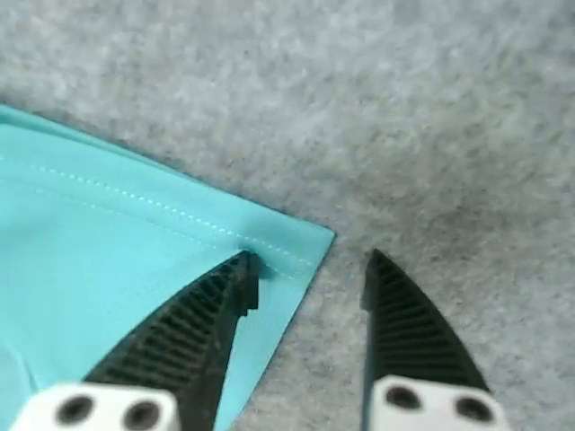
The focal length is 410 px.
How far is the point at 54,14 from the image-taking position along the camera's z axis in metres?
0.10

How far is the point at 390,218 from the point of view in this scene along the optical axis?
11.8 centimetres

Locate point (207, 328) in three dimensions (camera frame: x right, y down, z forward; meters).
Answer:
(-0.017, 0.027, 0.095)

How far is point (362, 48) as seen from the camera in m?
0.10

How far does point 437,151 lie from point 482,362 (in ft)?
0.27

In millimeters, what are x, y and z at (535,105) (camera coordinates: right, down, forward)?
(63, -26, 102)

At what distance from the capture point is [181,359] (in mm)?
86

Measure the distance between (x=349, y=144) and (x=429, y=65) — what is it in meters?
0.03

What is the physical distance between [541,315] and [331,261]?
0.233ft

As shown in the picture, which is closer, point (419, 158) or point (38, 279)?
point (419, 158)

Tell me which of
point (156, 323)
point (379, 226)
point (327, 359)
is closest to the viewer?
point (156, 323)

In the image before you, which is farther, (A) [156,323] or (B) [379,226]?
(B) [379,226]

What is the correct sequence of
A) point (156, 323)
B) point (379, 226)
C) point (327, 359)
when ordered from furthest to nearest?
point (327, 359) → point (379, 226) → point (156, 323)

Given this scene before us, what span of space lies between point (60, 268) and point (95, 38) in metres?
0.07

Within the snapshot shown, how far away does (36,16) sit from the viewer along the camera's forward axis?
9.8 cm

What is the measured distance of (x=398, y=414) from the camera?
7.2cm

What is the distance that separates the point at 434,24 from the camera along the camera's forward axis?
0.10 metres

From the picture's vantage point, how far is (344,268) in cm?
12.7

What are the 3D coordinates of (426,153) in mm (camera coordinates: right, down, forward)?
(38, -15, 109)

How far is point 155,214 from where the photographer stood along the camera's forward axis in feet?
0.40

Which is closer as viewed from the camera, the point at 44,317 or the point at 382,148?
the point at 382,148

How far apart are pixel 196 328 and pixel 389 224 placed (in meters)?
0.06
